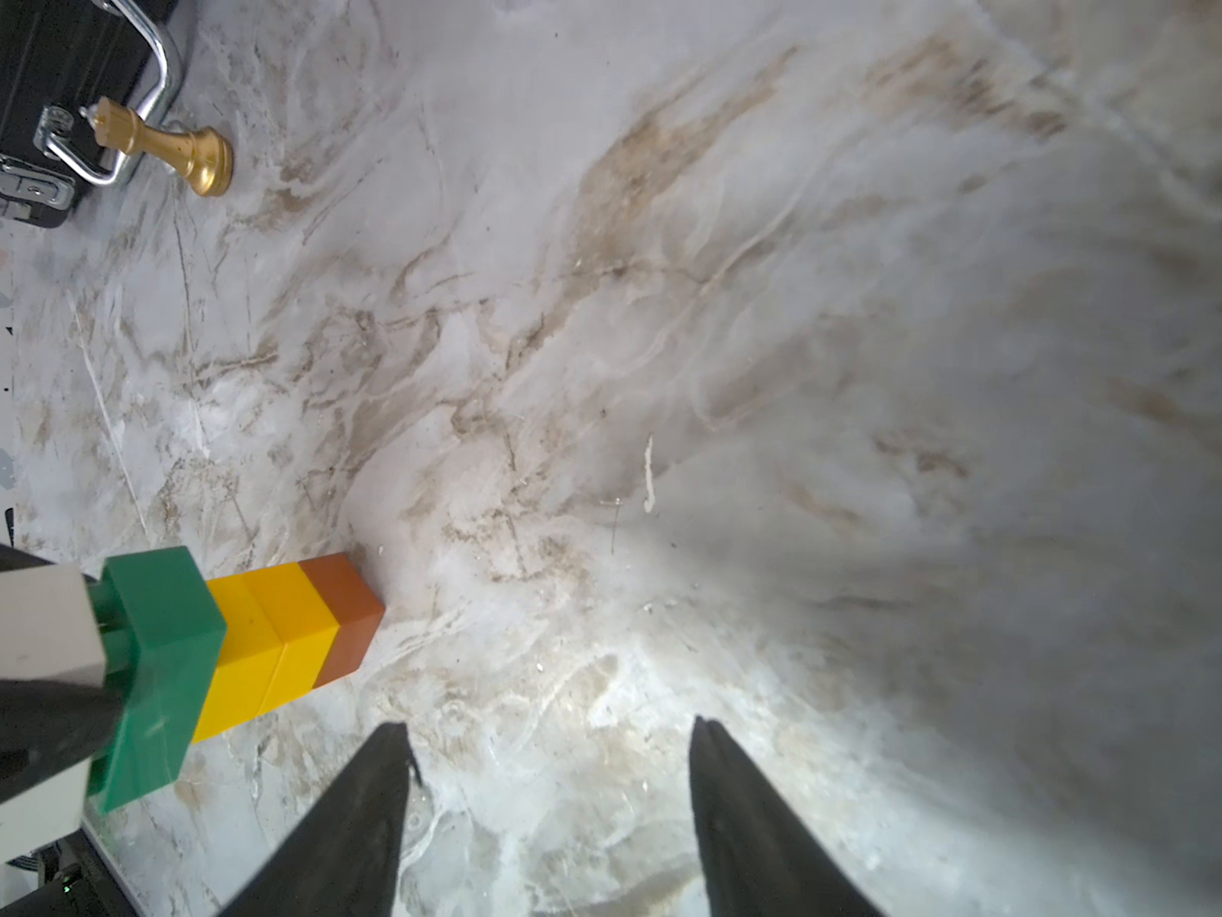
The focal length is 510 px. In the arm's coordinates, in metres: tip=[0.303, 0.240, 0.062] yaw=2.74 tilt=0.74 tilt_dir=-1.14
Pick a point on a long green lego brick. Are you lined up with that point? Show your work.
Long green lego brick: at (157, 613)
Going straight down, the gripper lands at: (655, 666)
Error right in the picture ≈ -0.105 m
Error up in the picture ≈ 0.013 m
Picture right, in the arm's axes = (cos(yaw), sin(yaw)) = (cos(2.74), sin(2.74)) = (-0.920, 0.391)
Picture up, in the arm's axes = (-sin(yaw), cos(yaw)) = (-0.391, -0.920)
Move = error right · picture right + error up · picture up = -0.105 · (-0.920, 0.391) + 0.013 · (-0.391, -0.920) = (0.092, -0.053) m
New position = tip + move = (0.303, 0.240) + (0.092, -0.053) = (0.395, 0.187) m
Length of the move = √(0.092² + (-0.053)²) = 0.106 m
Lined up (within 0.02 m)? 0.106 ≥ 0.02, so no
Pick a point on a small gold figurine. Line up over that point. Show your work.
Small gold figurine: at (198, 154)
Going straight down, the gripper lands at: (655, 666)
Error right in the picture ≈ -0.211 m
Error up in the picture ≈ 0.179 m
Picture right, in the arm's axes = (cos(yaw), sin(yaw)) = (cos(2.74), sin(2.74)) = (-0.920, 0.391)
Picture up, in the arm's axes = (-sin(yaw), cos(yaw)) = (-0.391, -0.920)
Move = error right · picture right + error up · picture up = -0.211 · (-0.920, 0.391) + 0.179 · (-0.391, -0.920) = (0.124, -0.247) m
New position = tip + move = (0.303, 0.240) + (0.124, -0.247) = (0.427, -0.007) m
Length of the move = √(0.124² + (-0.247)²) = 0.276 m
Lined up before the move (within 0.02 m)? 0.276 ≥ 0.02, so no
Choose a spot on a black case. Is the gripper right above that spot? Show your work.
Black case: at (9, 59)
Going straight down, the gripper lands at: (655, 666)
Error right in the picture ≈ -0.325 m
Error up in the picture ≈ 0.241 m
Picture right, in the arm's axes = (cos(yaw), sin(yaw)) = (cos(2.74), sin(2.74)) = (-0.920, 0.391)
Picture up, in the arm's axes = (-sin(yaw), cos(yaw)) = (-0.391, -0.920)
Move = error right · picture right + error up · picture up = -0.325 · (-0.920, 0.391) + 0.241 · (-0.391, -0.920) = (0.205, -0.349) m
New position = tip + move = (0.303, 0.240) + (0.205, -0.349) = (0.508, -0.109) m
Length of the move = √(0.205² + (-0.349)²) = 0.405 m
Lined up (within 0.02 m)? 0.405 ≥ 0.02, so no
